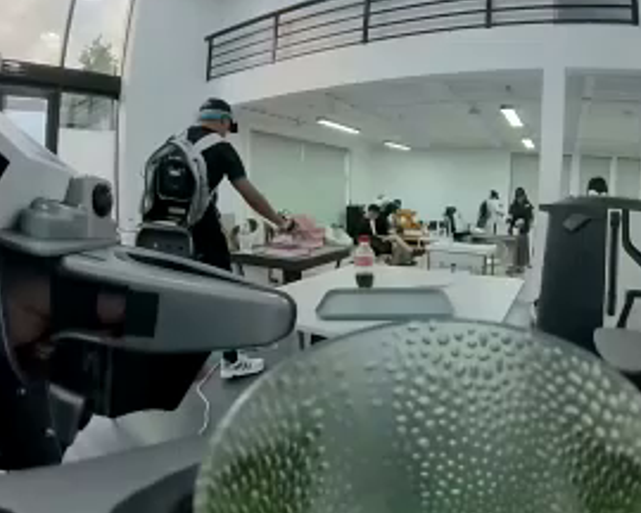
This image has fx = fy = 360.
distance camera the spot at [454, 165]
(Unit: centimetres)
Approx. 650.6 centimetres.

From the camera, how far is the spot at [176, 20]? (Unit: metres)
Approx. 5.506 metres.

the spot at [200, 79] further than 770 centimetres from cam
No.

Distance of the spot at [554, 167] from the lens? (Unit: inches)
Approx. 110.1 inches.

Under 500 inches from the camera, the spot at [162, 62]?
Yes.

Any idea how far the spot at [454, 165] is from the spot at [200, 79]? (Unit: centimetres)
Approx. 490.6 centimetres.

